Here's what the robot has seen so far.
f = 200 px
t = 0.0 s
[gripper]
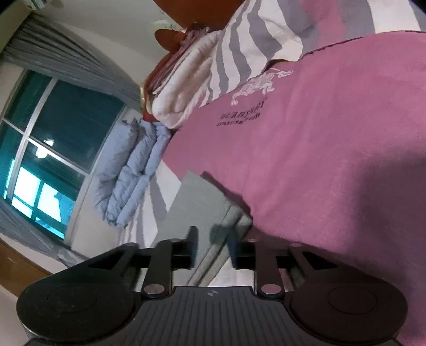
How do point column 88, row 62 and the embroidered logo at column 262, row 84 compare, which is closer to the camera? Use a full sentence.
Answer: Of point column 88, row 62 and the embroidered logo at column 262, row 84, the one in front from the camera's view is the embroidered logo at column 262, row 84.
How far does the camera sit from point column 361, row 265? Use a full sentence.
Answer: Looking through the camera, point column 361, row 265 is about 73 mm away.
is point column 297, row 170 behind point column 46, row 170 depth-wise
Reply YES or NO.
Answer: NO
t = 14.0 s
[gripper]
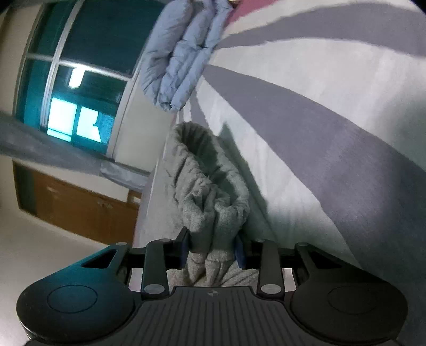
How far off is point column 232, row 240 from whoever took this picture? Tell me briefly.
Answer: Point column 232, row 240 is at a depth of 116 mm.
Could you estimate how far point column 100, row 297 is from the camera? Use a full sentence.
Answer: Relative to the camera, point column 100, row 297 sits at a depth of 47 mm.
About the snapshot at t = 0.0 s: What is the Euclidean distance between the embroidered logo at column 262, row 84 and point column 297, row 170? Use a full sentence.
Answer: From the embroidered logo at column 262, row 84 to point column 297, row 170 it is 201 mm.
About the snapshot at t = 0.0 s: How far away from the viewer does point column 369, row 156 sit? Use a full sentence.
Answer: The z-distance from the camera to point column 369, row 156 is 92 mm.
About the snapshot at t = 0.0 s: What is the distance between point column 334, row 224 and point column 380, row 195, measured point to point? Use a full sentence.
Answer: The distance separating point column 334, row 224 and point column 380, row 195 is roughly 32 mm.
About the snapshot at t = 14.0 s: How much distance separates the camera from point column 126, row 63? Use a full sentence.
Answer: Seen from the camera, point column 126, row 63 lies at a depth of 1359 mm.
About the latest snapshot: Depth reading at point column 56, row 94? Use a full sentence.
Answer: The z-distance from the camera to point column 56, row 94 is 1326 mm.
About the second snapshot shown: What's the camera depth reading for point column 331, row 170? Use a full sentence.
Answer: The distance from the camera to point column 331, row 170 is 88 mm.
